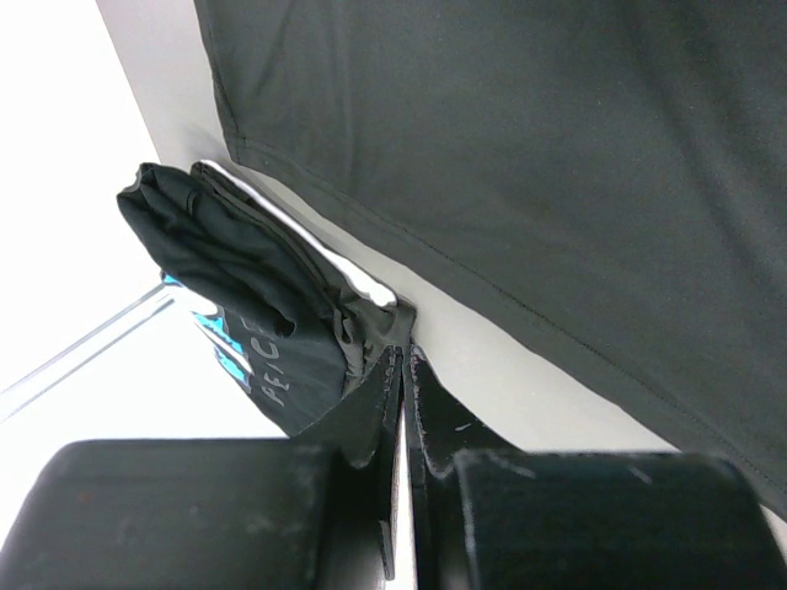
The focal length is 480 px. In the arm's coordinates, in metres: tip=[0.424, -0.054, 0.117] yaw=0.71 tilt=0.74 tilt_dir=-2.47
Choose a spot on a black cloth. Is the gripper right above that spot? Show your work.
Black cloth: at (572, 162)
Where the gripper would land: (560, 213)
Gap right in the image ≈ -0.001 m
Gap up in the image ≈ 0.023 m
Image right, in the arm's axes = (cos(yaw), sin(yaw)) = (cos(0.71), sin(0.71)) = (0.758, 0.652)
Image up, in the arm's axes = (-sin(yaw), cos(yaw)) = (-0.652, 0.758)
Move = gap right × image right + gap up × image up = -0.001 × (0.758, 0.652) + 0.023 × (-0.652, 0.758) = (-0.016, 0.017) m
Goal = tip + move = (0.424, -0.054) + (-0.016, 0.017) = (0.408, -0.037) m
Distance to move = √((-0.016)² + 0.017²) = 0.023 m
Lined up (within 0.02 m)? 0.023 ≥ 0.02, so no
